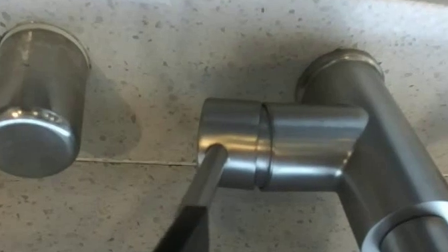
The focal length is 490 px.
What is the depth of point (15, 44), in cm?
23.4
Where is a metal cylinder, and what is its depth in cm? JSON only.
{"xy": [31, 104], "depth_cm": 20.7}
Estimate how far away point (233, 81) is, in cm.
28.2
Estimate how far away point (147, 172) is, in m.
0.310
